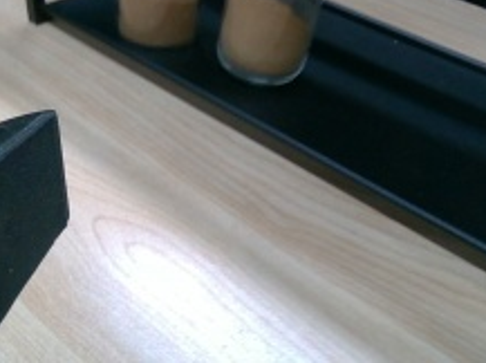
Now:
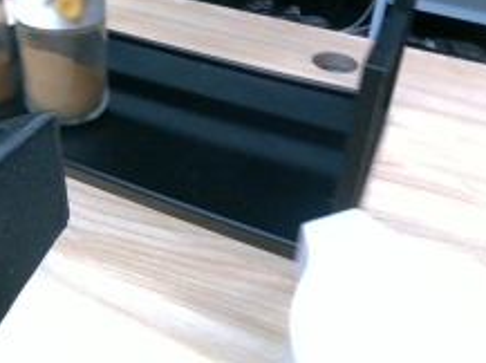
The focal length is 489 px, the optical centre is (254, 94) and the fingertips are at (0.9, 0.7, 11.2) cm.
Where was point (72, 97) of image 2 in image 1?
[275, 53]
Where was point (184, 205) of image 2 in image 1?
[412, 207]
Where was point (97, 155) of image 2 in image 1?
[299, 126]
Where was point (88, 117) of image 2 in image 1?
[283, 79]
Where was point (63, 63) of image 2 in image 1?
[280, 12]
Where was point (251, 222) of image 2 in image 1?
out of view
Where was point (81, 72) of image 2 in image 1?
[295, 26]
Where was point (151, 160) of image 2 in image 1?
[359, 145]
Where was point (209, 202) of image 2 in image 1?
[439, 209]
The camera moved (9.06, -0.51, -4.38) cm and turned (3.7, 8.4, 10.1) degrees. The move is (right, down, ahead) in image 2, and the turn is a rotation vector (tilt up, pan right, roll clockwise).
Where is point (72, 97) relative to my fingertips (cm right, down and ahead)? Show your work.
Same point in image 1: (275, 53)
Lens distortion: small
With the camera's turn undone = (275, 53) rotated by (-3.7, -8.4, -10.1) degrees = (199, 88)
Shift in x = 199 - 72 = 127 px
Pixels from centre = 199 - 254 = -55 px
Depth = (focal length × move right - pixels from centre × move ahead) / shift = (489 × 9.06 - (-55) × (-4.38)) / 127 = (4430.34 - 240.9) / 127 = 4189.44 / 127 = 33.0 cm
Right of the camera = (x - centre x) × depth / focal length = (72 - 254) × 33.0 / 489 = -12.3 cm
Down from the camera = (y - centre y) × depth / focal length = (97 - 94) × 33.0 / 489 = 0.2 cm
From the fingertips = (right, down, depth) - fingertips = (-12.3, 0.2, 33.0) - (0.9, 0.7, 11.2) = (-13.2, -0.5, 21.8) cm
Between the fingers? no
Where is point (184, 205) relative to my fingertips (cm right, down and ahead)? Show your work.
Same point in image 1: (412, 207)
Lens distortion: small
With the camera's turn undone = (412, 207) rotated by (-3.7, -8.4, -10.1) degrees = (357, 213)
Shift in x = 357 - 184 = 173 px
Pixels from centre = 357 - 254 = 103 px
Depth = (focal length × move right - pixels from centre × move ahead) / shift = (489 × 9.06 - 103 × (-4.38)) / 173 = (4430.34 - (-451.14)) / 173 = 4881.48 / 173 = 28.2 cm
Right of the camera = (x - centre x) × depth / focal length = (184 - 254) × 28.2 / 489 = -4.0 cm
Down from the camera = (y - centre y) × depth / focal length = (205 - 94) × 28.2 / 489 = 6.4 cm
From the fingertips = (right, down, depth) - fingertips = (-4.0, 6.4, 28.2) - (0.9, 0.7, 11.2) = (-4.9, 5.7, 17.0) cm
Between the fingers? no
